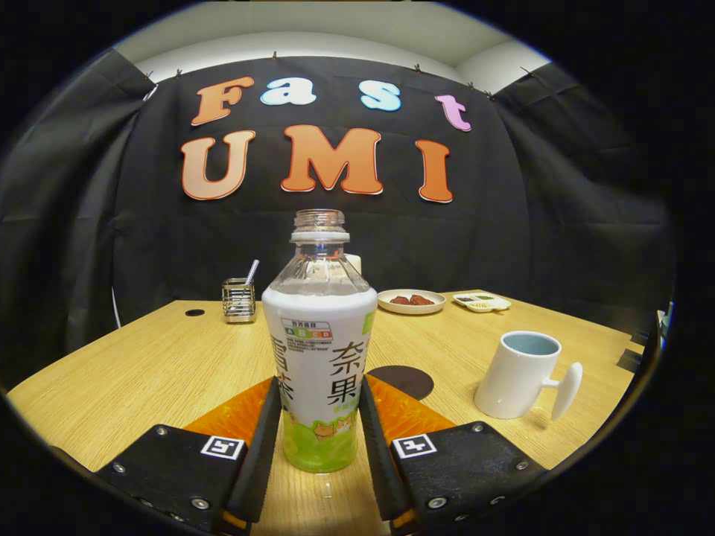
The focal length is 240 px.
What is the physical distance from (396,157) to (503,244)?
622mm

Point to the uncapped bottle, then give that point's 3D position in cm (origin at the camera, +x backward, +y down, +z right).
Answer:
[320,350], at (-9.7, 4.0, -1.5)

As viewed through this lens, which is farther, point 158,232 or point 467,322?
point 158,232

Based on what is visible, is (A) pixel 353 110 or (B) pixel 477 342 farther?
(A) pixel 353 110

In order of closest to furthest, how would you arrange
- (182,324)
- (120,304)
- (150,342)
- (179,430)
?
(179,430)
(150,342)
(182,324)
(120,304)

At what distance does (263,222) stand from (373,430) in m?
0.729

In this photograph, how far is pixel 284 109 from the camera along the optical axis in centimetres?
67.6

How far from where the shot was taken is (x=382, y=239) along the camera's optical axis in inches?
31.07

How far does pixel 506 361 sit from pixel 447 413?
86 millimetres

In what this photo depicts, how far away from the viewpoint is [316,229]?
0.352 feet

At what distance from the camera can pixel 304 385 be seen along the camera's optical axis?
102 millimetres

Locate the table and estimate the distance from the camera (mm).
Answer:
[135,371], 192 mm

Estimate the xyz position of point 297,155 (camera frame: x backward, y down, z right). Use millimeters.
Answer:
(-695, -422, -179)

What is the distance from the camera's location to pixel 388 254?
0.800 m

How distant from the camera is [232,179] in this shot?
0.666 m

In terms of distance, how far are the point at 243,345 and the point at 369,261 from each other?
1.694ft

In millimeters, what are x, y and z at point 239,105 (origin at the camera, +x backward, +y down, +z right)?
(-638, -719, -405)

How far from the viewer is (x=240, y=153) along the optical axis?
660 millimetres

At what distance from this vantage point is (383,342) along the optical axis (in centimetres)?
38.6
